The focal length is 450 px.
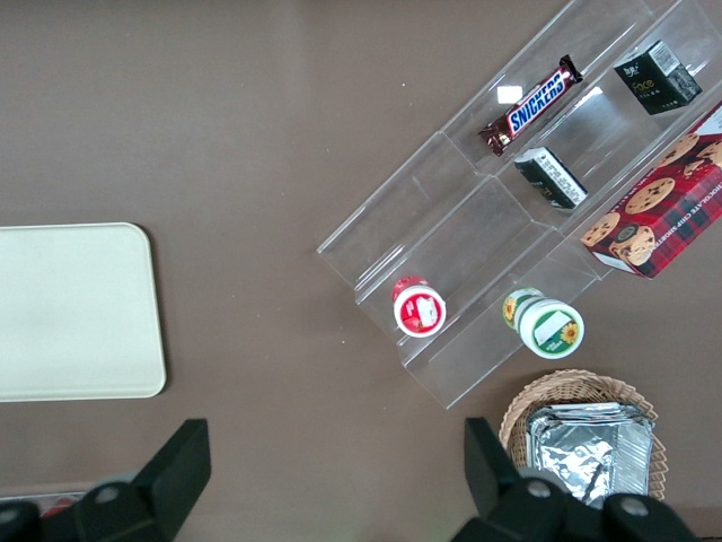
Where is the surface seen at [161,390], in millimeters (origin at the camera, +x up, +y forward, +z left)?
(-181, 664, 304)

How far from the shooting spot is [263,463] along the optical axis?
67.8 cm

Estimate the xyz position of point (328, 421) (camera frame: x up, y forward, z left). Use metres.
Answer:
(-0.228, 0.663, 0.058)

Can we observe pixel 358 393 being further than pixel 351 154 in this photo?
Yes

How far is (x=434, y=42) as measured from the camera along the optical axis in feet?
1.864

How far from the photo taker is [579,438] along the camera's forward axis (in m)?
0.596

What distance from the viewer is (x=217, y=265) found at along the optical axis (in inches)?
24.71

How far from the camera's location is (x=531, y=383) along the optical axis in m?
0.641

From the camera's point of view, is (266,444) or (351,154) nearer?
(351,154)

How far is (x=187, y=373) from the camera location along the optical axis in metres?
0.657

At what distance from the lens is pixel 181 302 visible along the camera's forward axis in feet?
2.094

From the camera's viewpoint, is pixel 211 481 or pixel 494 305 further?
pixel 211 481

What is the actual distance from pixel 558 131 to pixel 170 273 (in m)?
0.556

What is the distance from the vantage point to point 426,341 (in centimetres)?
57.8

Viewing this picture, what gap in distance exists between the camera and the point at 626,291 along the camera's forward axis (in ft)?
2.023

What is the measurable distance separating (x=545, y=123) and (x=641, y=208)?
179 mm

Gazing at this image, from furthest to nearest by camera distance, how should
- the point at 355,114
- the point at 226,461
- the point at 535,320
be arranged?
the point at 226,461
the point at 355,114
the point at 535,320

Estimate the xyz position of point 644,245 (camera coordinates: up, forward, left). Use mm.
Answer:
(20, 401, -246)

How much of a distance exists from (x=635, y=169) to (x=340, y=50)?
389 millimetres

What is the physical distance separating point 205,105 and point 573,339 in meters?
0.517

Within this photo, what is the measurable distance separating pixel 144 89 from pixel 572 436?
0.724 metres

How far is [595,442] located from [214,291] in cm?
55.3

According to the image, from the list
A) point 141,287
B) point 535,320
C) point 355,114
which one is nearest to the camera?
point 535,320
